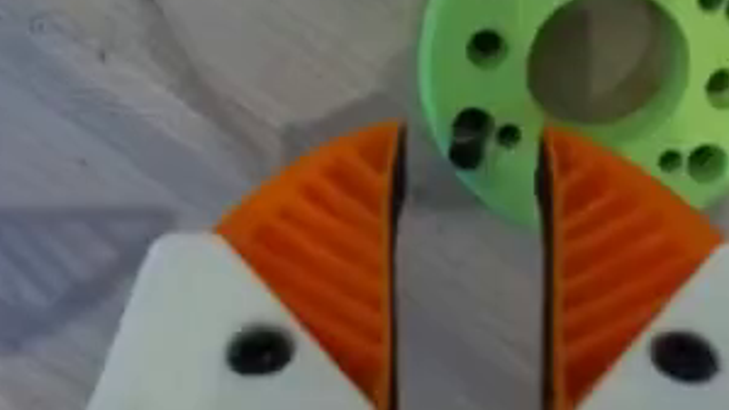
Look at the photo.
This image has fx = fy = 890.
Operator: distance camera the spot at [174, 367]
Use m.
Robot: 0.143 meters.
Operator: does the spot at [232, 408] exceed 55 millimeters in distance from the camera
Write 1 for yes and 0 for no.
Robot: 1
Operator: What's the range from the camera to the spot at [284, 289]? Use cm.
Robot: 15.7 centimeters.
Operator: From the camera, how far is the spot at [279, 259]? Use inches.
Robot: 6.4 inches.
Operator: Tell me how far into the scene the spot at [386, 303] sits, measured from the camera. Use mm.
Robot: 155 millimeters.
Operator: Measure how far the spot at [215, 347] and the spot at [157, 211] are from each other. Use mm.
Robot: 106 millimeters.
